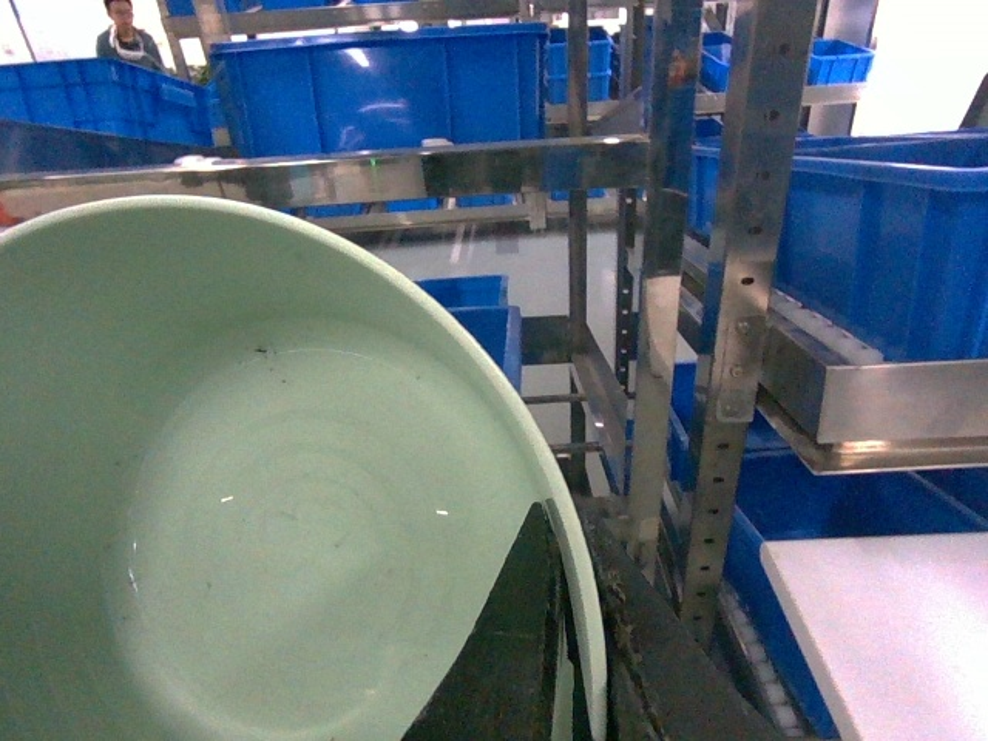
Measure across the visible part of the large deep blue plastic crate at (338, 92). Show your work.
Real size ≈ 46.8 cm
Edge pixels: (222, 100), (541, 79)
Size in the image = √((541 - 222)² + (100 - 79)²) = 320 px
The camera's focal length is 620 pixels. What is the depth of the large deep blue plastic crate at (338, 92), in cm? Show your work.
Depth = focal length · real size / size in the image = 620 · 46.8 / 320 = 90.7 cm
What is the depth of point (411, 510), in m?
0.112
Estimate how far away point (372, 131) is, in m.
0.929
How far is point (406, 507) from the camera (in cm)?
11.3
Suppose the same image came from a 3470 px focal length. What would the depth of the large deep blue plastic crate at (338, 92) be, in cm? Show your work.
Depth = focal length · real size / size in the image = 3470 · 46.8 / 320 = 507.5 cm
